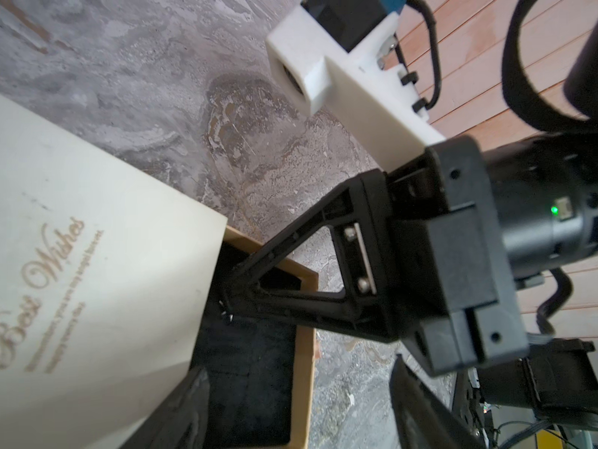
Q1. Verify: pixel [558, 260] has smaller depth from the camera than pixel [33, 341].
A. Yes
B. No
A1. B.

Q2. I wonder if pixel [68, 25] is further away from the camera than pixel [378, 207].
A. Yes
B. No
A2. A.

Q3. I need to know which is nearer the camera, pixel [342, 341] or pixel [163, 175].
A. pixel [342, 341]
B. pixel [163, 175]
A3. B.

Q4. Give me the depth of pixel [84, 281].
A. 78 millimeters
B. 154 millimeters
A4. A.

Q5. Estimate the real-world distance between pixel [378, 207] and pixel [84, 281].
A. 195 millimeters
B. 100 millimeters
A5. B.

